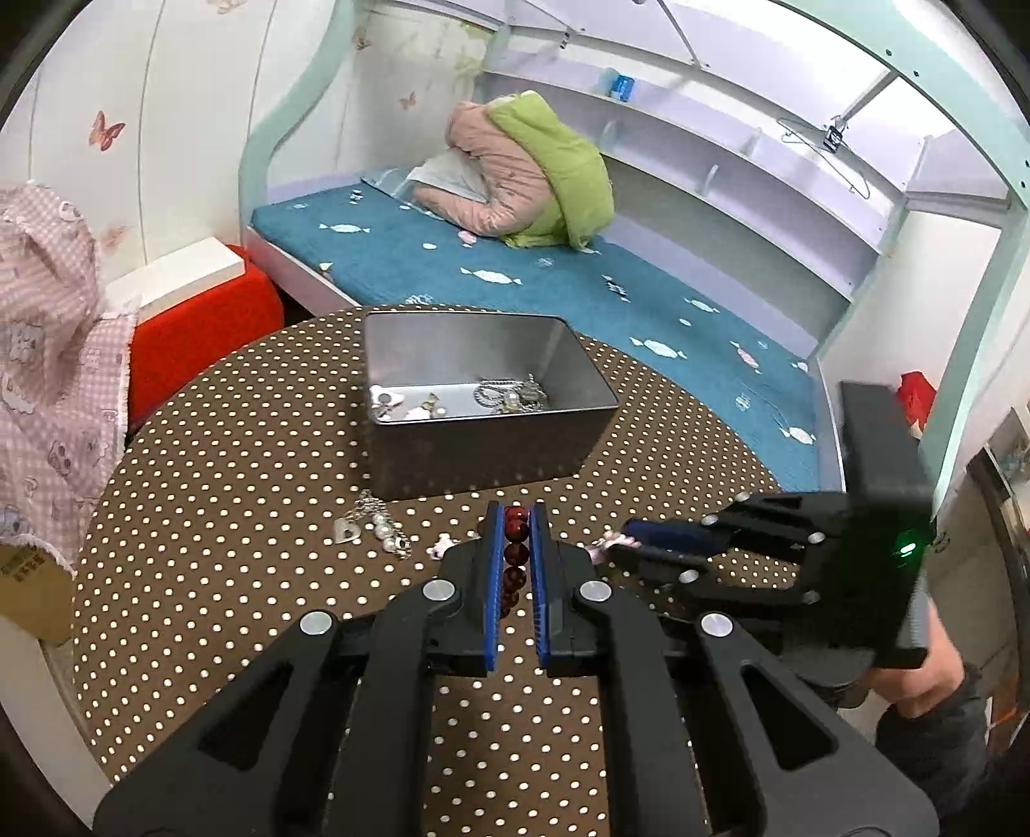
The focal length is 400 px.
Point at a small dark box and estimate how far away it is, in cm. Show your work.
Pixel: (416, 353)
Opposite edges: (488, 312), (495, 486)
Size in pixels = sqrt((495 - 488)^2 + (486 - 312)^2) = 174 px
True size: about 11.5 cm
Distance from the camera = focal length * true size / size in pixels = 400 * 11.5 / 174 = 26.4 cm
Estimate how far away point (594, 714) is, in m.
0.159
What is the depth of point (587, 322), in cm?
101.7
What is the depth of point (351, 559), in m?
0.188
